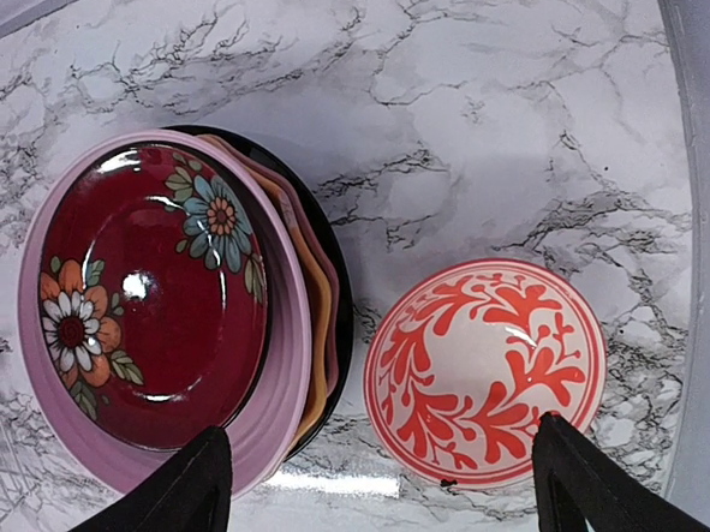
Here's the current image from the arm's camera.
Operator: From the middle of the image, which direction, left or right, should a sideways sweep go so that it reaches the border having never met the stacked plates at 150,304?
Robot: Right
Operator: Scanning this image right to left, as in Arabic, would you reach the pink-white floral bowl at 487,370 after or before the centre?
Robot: Before
